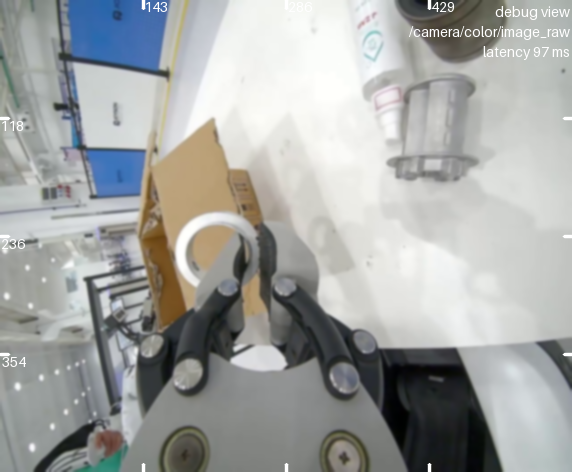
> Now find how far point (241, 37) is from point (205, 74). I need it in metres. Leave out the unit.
0.165
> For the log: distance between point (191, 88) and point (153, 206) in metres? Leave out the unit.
2.458
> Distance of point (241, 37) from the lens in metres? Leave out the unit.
0.357
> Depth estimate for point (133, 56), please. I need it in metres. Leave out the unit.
2.330
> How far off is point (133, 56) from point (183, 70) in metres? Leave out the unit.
0.588
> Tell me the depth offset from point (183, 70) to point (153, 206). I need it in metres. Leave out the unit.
-2.005
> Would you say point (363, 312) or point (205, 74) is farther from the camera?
point (205, 74)
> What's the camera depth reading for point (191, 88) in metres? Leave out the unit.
2.254
